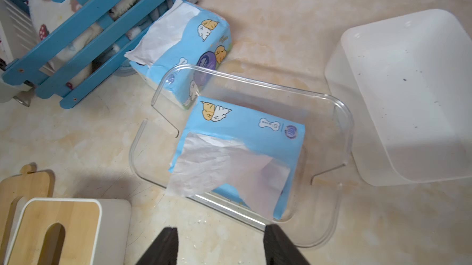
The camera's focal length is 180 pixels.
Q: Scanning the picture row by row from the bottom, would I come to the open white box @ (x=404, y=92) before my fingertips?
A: no
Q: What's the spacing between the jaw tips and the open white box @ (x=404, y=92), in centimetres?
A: 31.8
